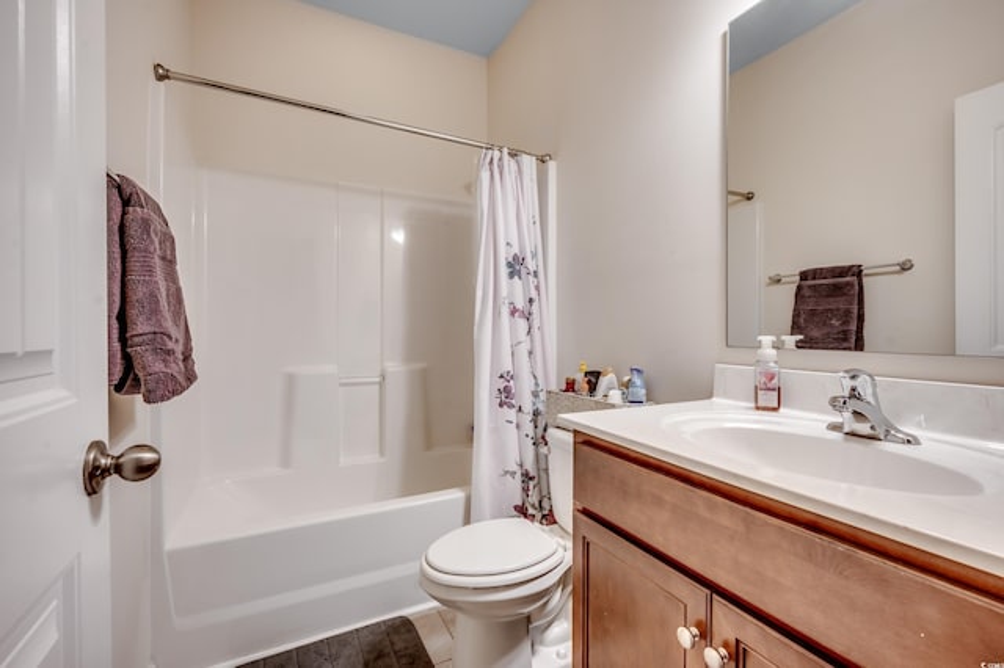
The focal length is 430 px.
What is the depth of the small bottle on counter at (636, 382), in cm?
132.7
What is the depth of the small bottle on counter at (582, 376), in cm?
155.6
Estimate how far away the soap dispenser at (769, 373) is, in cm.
102.3
